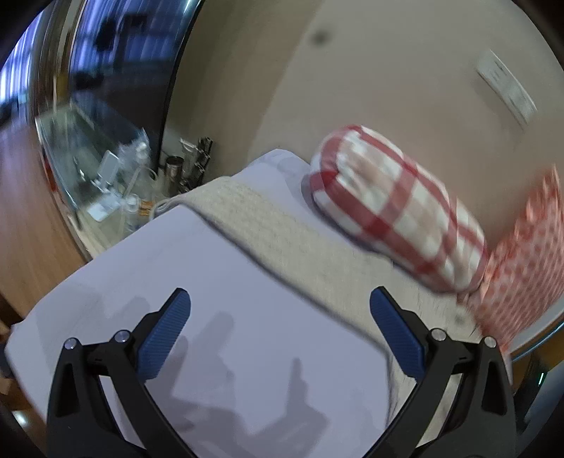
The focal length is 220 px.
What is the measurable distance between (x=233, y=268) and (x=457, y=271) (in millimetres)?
398

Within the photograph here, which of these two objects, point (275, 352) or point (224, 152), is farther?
point (224, 152)

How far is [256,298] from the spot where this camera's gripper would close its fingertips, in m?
0.09

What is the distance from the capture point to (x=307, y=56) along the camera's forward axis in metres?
0.38

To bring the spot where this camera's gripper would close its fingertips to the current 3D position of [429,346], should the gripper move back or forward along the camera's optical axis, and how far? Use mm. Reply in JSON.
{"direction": "back", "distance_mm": 73}

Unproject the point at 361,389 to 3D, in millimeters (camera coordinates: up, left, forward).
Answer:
(-175, -87, 179)

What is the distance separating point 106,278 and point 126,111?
54.2cm

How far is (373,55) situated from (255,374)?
0.56 metres

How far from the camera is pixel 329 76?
385mm

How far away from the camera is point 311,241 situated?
0.953ft

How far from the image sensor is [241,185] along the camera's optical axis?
305 millimetres

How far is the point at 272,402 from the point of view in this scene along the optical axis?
143 millimetres

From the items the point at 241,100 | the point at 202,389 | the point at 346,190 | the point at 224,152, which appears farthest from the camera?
the point at 224,152

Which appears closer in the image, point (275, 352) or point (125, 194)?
point (275, 352)

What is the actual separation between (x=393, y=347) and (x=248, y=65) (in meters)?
0.62

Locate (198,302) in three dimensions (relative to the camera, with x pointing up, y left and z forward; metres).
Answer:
(-0.065, 0.077, 0.178)

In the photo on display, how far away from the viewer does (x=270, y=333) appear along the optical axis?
190mm

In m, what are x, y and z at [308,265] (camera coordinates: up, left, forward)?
(-0.041, -0.031, 0.259)

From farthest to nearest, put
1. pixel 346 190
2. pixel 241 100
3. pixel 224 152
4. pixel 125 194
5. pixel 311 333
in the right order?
1. pixel 224 152
2. pixel 241 100
3. pixel 125 194
4. pixel 346 190
5. pixel 311 333

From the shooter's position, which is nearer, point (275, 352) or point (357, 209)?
point (275, 352)

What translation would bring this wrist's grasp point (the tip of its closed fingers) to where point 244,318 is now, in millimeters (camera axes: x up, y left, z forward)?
(-47, 36, 59)

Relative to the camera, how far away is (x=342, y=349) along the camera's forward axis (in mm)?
207

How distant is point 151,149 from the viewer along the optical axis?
0.47m

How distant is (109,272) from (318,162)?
12.83 inches

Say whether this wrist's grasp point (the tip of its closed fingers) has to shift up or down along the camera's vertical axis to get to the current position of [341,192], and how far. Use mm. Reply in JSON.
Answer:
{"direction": "up", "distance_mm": 93}

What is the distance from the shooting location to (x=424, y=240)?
0.31 meters

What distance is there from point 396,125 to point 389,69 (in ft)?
0.42
